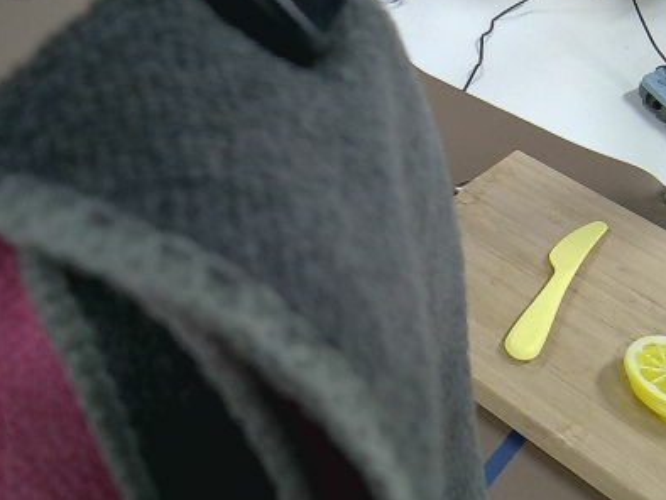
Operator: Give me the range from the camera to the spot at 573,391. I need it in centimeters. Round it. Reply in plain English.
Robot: Measured from the camera, the spot at 573,391 is 48 cm away.
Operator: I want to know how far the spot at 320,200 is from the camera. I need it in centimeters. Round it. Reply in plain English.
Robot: Relative to the camera, the spot at 320,200 sits at a depth of 9 cm.
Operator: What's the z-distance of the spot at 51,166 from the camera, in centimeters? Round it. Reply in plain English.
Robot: In this image, the depth of the spot at 51,166 is roughly 8 cm.
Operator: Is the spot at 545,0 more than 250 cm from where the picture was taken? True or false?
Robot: False
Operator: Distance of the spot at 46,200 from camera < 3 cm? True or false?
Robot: False
